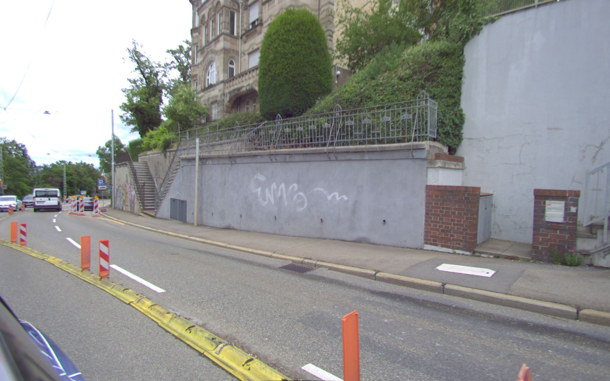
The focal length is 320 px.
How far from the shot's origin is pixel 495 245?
7.02m

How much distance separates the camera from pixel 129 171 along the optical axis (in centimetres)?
2540

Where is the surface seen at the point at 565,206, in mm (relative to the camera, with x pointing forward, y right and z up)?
(5541, 4633, -298)

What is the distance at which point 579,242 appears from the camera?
5.40m

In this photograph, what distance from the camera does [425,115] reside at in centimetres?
783

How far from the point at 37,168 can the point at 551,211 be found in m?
98.5

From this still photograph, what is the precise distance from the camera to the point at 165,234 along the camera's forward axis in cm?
1248

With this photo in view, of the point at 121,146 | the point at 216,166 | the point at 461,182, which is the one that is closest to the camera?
the point at 461,182

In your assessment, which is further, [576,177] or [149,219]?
[149,219]

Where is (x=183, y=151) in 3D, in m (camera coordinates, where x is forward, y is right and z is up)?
(19.78, -7.31, 2.30)

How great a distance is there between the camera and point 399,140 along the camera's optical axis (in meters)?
8.09

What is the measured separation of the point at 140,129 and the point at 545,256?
4234 cm

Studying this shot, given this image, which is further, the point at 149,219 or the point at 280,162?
the point at 149,219

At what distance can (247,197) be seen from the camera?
38.1 feet

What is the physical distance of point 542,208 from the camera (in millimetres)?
5765

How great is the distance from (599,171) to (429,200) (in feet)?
10.9

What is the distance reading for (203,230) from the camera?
12.4 meters

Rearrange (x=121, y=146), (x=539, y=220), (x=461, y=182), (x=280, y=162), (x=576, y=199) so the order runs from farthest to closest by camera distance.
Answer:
(x=121, y=146) → (x=280, y=162) → (x=461, y=182) → (x=539, y=220) → (x=576, y=199)

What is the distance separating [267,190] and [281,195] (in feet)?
2.55

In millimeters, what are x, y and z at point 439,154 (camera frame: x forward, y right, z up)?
(7704, 3391, 824)

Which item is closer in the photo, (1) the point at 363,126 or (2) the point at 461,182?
(2) the point at 461,182

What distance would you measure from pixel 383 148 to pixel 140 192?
69.8 feet

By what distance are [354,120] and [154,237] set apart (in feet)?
28.0
